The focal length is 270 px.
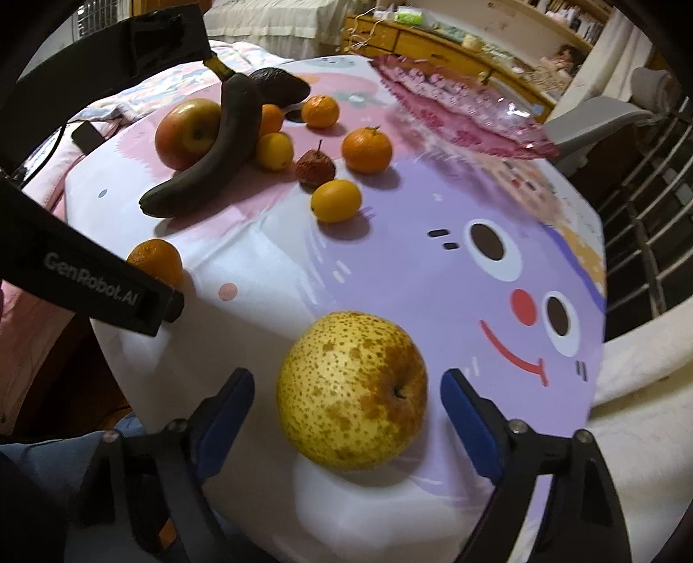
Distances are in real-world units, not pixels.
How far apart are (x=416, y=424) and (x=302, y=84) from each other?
1.127ft

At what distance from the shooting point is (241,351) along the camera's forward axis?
14.1 cm

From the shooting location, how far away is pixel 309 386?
0.090m

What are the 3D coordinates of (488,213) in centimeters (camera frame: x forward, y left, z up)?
(22.9, -14.1, 8.5)

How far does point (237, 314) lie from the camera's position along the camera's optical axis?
15.0 cm

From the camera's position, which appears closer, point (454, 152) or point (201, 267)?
point (201, 267)

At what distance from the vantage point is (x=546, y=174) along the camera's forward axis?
0.324 m

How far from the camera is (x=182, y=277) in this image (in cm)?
15.3

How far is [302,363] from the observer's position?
9.6 cm

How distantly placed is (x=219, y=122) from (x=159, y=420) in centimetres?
21.9

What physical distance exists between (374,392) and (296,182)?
0.178 meters

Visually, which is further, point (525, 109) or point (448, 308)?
point (525, 109)

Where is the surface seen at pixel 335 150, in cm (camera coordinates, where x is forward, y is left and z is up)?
(23.0, 1.1, 14.4)

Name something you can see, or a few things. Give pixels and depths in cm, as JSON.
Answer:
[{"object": "small shrivelled red fruit", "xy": [315, 167], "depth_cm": 18.3}, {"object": "speckled yellow pear", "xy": [352, 390], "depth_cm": 8.6}, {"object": "stemmed mandarin", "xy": [366, 150], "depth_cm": 19.1}, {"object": "red-green apple", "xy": [187, 132], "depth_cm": 15.0}, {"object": "dark avocado", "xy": [280, 89], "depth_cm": 22.3}, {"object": "kumquat", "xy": [336, 200], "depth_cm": 16.6}]

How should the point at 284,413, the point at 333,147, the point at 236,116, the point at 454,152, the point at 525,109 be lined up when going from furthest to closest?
the point at 525,109 → the point at 454,152 → the point at 333,147 → the point at 236,116 → the point at 284,413

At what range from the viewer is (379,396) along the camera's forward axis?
87 mm

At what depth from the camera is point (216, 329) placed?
0.143 m
